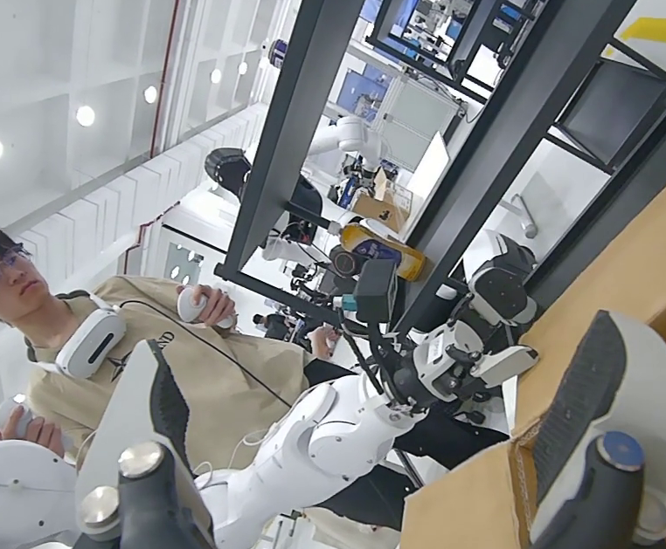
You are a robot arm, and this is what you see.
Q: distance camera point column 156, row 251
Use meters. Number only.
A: 5.017
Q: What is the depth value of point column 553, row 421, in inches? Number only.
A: 3.5
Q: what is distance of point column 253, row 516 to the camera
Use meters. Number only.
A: 0.519
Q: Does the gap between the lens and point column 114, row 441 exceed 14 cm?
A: no
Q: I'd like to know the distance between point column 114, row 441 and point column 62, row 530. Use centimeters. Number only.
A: 50.9
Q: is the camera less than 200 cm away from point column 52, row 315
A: yes
